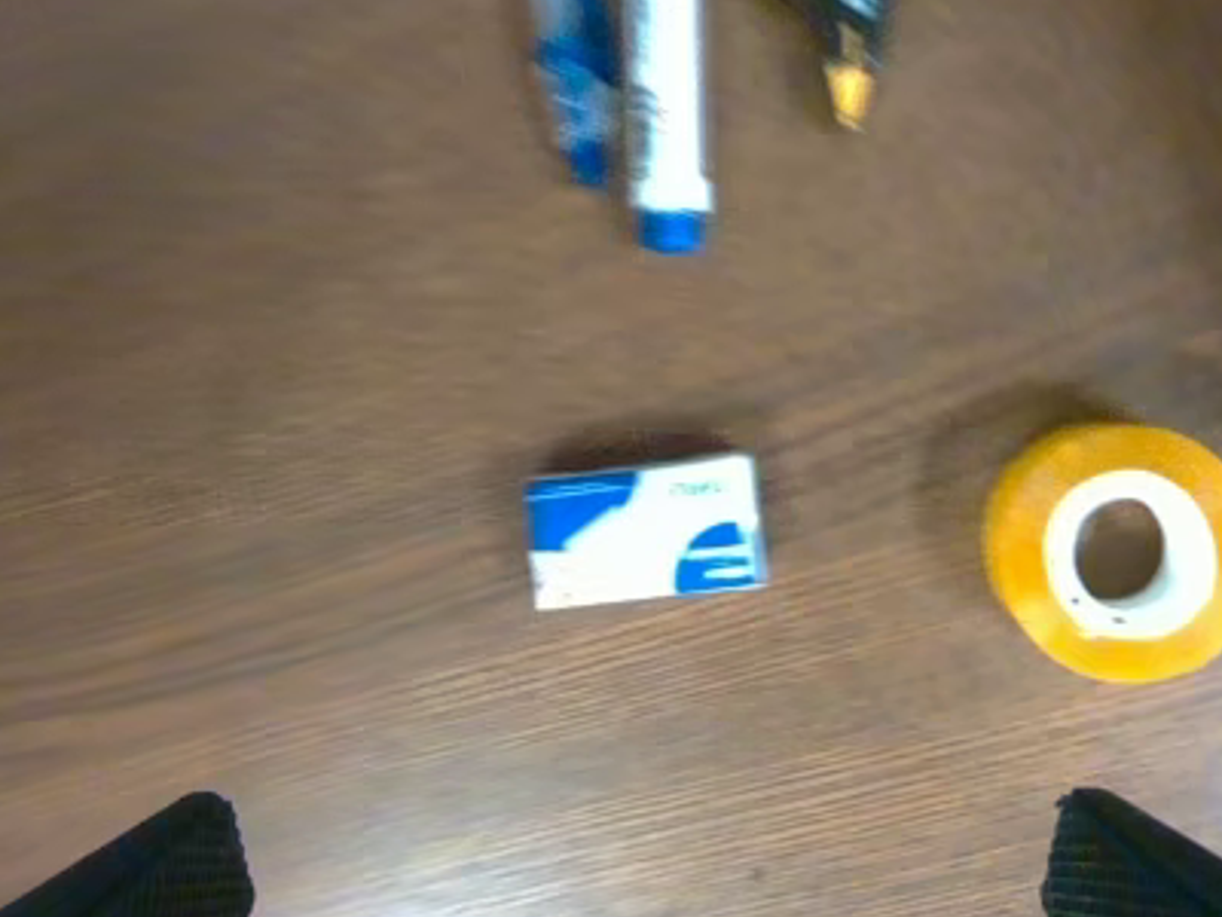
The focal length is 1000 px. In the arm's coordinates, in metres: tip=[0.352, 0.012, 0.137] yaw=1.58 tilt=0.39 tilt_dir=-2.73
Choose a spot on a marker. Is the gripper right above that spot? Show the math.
Marker: pixel (667, 62)
Where the gripper would land: (749, 582)
Gap right in the image ≈ -0.020 m
Gap up in the image ≈ 0.116 m
Image right, in the arm's axes = (cos(yaw), sin(yaw)) = (cos(1.58), sin(1.58)) = (-0.009, 1.000)
Image up, in the arm's axes = (-sin(yaw), cos(yaw)) = (-1.000, -0.009)
Move = gap right × image right + gap up × image up = -0.020 × (-0.009, 1.000) + 0.116 × (-1.000, -0.009) = (-0.116, -0.021) m
Goal = tip + move = (0.352, 0.012) + (-0.116, -0.021) = (0.236, -0.009) m
Distance to move = √((-0.116)² + (-0.021)²) = 0.118 m
Lined up (within 0.02 m)? 0.118 ≥ 0.02, so no
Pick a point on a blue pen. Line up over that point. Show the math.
Blue pen: pixel (572, 16)
Where the gripper would land: (749, 582)
Gap right in the image ≈ -0.043 m
Gap up in the image ≈ 0.129 m
Image right, in the arm's axes = (cos(yaw), sin(yaw)) = (cos(1.58), sin(1.58)) = (-0.009, 1.000)
Image up, in the arm's axes = (-sin(yaw), cos(yaw)) = (-1.000, -0.009)
Move = gap right × image right + gap up × image up = -0.043 × (-0.009, 1.000) + 0.129 × (-1.000, -0.009) = (-0.129, -0.044) m
Goal = tip + move = (0.352, 0.012) + (-0.129, -0.044) = (0.223, -0.032) m
Distance to move = √((-0.129)² + (-0.044)²) = 0.136 m
Already lined up (within 0.02 m)? 0.136 ≥ 0.02, so no
